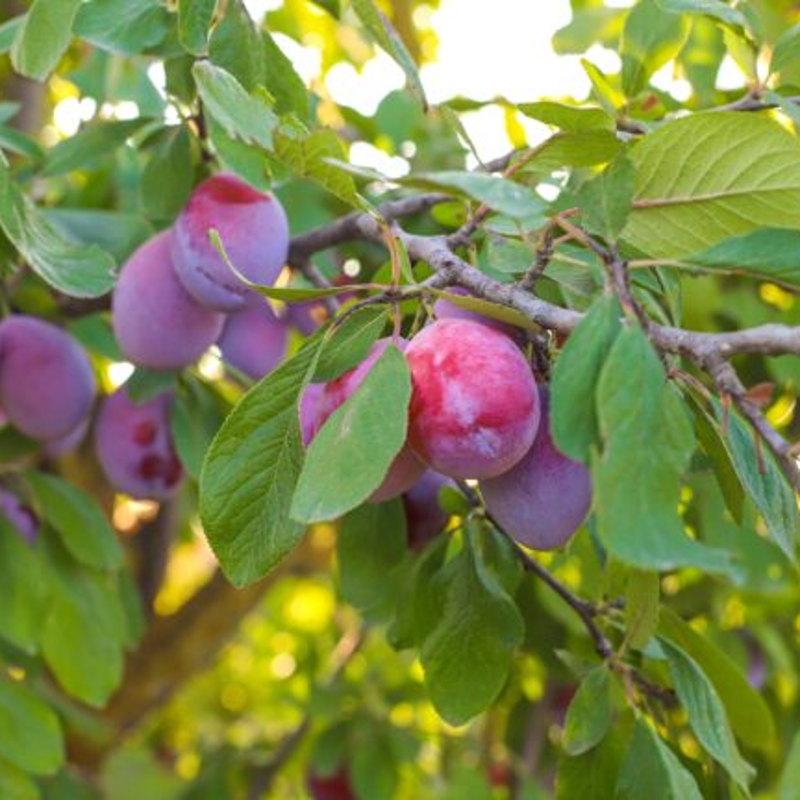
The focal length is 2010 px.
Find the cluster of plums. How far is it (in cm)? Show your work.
Location: (471, 430)
Opposite edges: (371, 349), (578, 526)
Span in the image = √((578 - 371)² + (526 - 349)²) = 272 px
True span ≈ 7.7 cm
Depth = focal length · true span / span in the image = 2010 · 7.7 / 272 = 56.9 cm
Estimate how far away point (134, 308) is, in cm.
76.3
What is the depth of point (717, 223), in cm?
59.5
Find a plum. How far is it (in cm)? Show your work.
Location: (541, 491)
Opposite edges: (534, 549), (545, 387)
Span in the image = √((545 - 534)² + (549 - 387)²) = 162 px
True span ≈ 4.7 cm
Depth = focal length · true span / span in the image = 2010 · 4.7 / 162 = 58.3 cm
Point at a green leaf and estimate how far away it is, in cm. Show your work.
Location: (258, 473)
Opposite edges: (232, 582), (310, 339)
Span in the image = √((310 - 232)² + (582 - 339)²) = 255 px
True span ≈ 7.5 cm
Depth = focal length · true span / span in the image = 2010 · 7.5 / 255 = 59.1 cm
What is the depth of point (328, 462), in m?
0.546
